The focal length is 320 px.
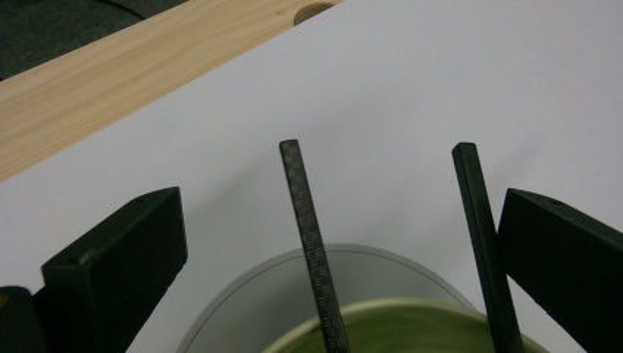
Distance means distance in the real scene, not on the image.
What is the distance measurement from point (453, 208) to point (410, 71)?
0.097 meters

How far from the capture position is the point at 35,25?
43.03 inches

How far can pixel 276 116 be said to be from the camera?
19.5 cm

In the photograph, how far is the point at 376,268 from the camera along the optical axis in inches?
6.33

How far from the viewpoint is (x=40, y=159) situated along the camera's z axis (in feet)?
0.653

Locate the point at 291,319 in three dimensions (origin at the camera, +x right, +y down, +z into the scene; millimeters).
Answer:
(-9, 66, 147)

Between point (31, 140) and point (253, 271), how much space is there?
175mm

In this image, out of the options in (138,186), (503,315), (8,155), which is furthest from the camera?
(8,155)

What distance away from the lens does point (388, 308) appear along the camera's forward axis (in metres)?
0.090

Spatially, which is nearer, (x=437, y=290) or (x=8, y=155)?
(x=437, y=290)

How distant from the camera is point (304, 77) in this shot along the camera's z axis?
0.683 feet

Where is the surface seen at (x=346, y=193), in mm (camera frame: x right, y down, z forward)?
(19, 9, 177)

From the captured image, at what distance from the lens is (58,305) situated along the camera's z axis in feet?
0.176

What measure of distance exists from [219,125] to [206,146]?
1.5 centimetres

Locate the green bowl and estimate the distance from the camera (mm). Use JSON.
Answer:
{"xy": [397, 325], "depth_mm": 97}

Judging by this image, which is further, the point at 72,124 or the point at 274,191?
the point at 72,124

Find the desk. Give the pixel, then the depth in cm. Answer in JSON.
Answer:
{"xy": [443, 88], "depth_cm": 21.0}

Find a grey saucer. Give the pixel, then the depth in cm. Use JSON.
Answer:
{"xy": [243, 309], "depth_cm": 14.7}

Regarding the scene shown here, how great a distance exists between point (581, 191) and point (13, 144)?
0.350 metres

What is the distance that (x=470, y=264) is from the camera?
0.165 metres
